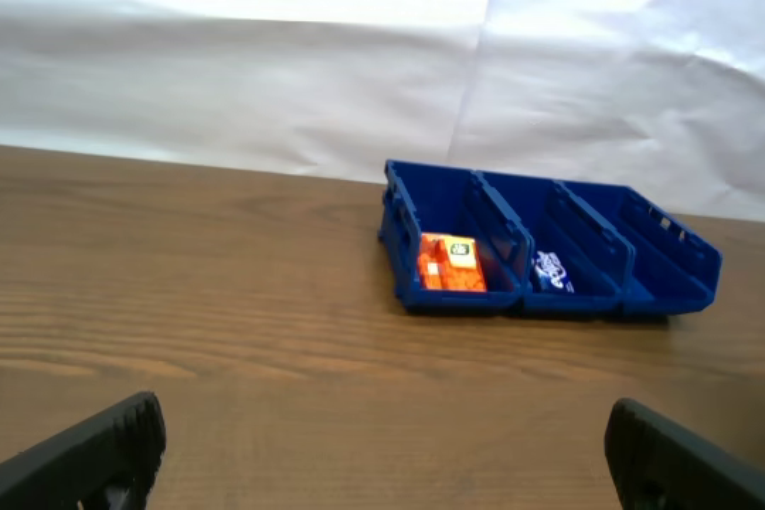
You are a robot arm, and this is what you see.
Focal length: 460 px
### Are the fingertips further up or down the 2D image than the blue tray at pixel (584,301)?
down

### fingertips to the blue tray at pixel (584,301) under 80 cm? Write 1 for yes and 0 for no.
1

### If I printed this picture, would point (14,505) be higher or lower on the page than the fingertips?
lower

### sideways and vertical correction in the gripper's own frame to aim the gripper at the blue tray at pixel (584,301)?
right: 16.5 cm, down: 14.1 cm

